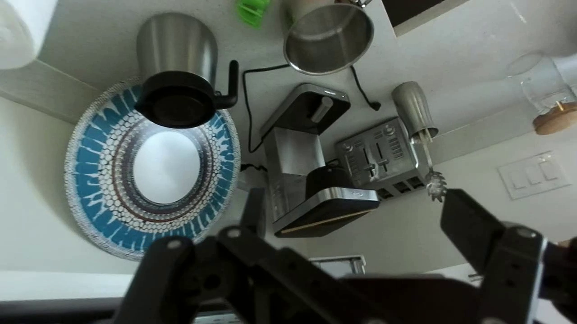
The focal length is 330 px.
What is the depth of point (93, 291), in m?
0.252
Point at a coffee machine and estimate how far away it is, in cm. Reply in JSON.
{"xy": [319, 203], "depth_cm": 71.5}
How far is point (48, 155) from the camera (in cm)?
61.3
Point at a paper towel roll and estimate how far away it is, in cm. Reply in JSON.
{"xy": [25, 14], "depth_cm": 27.7}
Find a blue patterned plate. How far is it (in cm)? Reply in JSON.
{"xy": [125, 218], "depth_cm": 67.5}
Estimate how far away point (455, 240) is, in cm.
14.9
